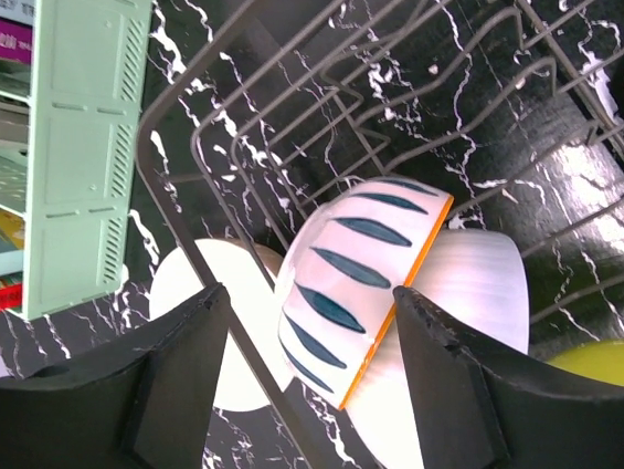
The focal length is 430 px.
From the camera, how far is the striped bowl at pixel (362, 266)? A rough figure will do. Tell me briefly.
It's about 15 centimeters away.
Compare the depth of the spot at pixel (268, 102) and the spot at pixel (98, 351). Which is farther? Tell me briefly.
The spot at pixel (268, 102) lies farther out.
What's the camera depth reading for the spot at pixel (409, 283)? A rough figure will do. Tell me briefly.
15 centimeters.
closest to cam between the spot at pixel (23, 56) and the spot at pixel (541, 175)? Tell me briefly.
The nearer one is the spot at pixel (541, 175).
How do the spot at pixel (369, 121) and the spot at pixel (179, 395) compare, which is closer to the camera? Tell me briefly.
That's the spot at pixel (179, 395).
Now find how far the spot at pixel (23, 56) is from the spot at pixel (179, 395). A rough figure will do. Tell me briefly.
~31 centimeters
